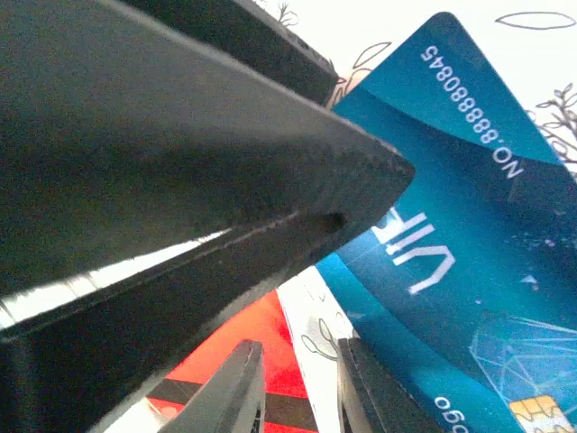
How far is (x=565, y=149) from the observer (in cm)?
6.1

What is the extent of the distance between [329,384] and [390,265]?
0.132 ft

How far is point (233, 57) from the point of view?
0.206 feet

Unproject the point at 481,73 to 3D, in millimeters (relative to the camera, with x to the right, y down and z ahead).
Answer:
(33, -24, 65)

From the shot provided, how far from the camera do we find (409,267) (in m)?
0.080

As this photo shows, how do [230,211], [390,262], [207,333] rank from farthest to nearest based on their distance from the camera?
[390,262], [207,333], [230,211]

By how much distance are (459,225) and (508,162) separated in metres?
0.014

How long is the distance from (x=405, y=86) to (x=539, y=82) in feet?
0.071

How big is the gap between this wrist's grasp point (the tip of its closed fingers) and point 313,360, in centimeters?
0.9

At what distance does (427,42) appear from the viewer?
0.223ft

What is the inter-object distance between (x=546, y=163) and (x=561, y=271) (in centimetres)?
1.9

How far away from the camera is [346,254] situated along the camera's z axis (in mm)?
88

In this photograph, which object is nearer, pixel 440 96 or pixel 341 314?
pixel 440 96

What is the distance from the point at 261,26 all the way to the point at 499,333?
7.0cm

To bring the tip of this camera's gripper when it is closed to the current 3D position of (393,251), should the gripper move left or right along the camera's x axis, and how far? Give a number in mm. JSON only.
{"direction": "right", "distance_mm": 18}

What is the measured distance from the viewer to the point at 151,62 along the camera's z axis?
0.025 meters

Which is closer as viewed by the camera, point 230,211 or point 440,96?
point 230,211

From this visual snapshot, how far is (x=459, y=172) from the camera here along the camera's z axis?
0.231ft

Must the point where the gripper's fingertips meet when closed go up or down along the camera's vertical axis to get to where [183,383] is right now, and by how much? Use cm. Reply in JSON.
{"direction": "down", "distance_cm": 2.5}

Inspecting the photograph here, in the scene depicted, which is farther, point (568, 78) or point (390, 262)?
point (390, 262)

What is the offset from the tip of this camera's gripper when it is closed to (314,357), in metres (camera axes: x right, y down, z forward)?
(0.002, 0.003, 0.007)

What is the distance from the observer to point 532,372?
0.072 meters

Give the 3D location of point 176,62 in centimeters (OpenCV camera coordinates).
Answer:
(-0.8, -1.0, 2.6)

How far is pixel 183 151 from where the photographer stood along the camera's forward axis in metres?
0.025

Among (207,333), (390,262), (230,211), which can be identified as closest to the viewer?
(230,211)

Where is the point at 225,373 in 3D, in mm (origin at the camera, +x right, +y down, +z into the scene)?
(-12, 30, 72)

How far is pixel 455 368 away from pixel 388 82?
60mm
